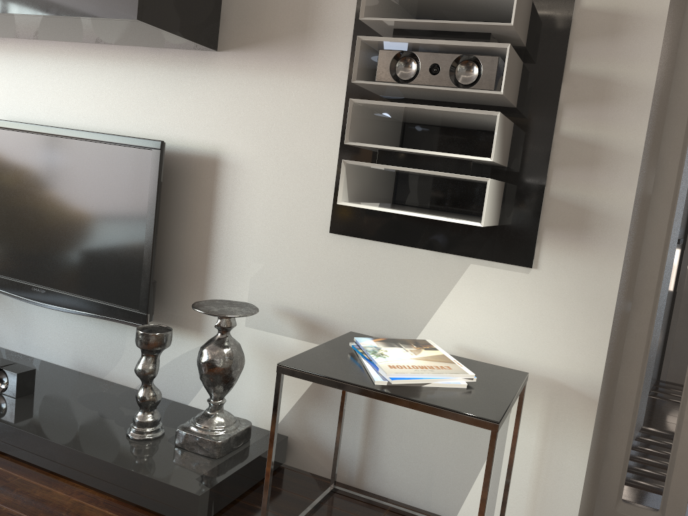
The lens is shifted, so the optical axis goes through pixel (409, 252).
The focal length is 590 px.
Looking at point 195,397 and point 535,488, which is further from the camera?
point 195,397

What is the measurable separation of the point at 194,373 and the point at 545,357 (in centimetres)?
134

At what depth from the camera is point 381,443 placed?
2.03 meters

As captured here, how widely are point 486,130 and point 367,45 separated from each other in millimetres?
522

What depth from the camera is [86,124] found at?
2.39m

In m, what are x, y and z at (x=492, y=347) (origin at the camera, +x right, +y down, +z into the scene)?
(0.26, 0.30, 1.88)

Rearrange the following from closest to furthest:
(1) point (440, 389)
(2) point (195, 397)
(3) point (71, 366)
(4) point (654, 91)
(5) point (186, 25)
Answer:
(1) point (440, 389)
(4) point (654, 91)
(5) point (186, 25)
(2) point (195, 397)
(3) point (71, 366)

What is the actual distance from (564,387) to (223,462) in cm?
111

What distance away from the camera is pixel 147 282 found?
2.15 m

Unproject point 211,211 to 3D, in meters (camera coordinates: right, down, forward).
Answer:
(-0.74, -0.15, 2.21)

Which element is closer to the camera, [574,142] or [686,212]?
[574,142]

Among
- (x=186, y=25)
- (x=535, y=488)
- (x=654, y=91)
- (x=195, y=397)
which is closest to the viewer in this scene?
(x=654, y=91)

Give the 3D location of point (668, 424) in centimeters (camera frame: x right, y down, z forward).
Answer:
(88, 58, 199)

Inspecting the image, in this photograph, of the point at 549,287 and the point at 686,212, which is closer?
the point at 549,287

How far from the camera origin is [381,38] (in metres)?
1.70

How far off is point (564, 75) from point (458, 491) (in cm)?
136

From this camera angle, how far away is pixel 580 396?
1.79 metres

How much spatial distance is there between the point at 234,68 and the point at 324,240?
0.71m

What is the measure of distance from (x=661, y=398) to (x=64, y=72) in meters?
2.60

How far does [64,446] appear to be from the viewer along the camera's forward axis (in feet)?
6.16

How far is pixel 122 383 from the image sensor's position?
2.41 metres

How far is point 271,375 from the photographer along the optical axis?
217 centimetres

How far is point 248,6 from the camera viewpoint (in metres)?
2.10
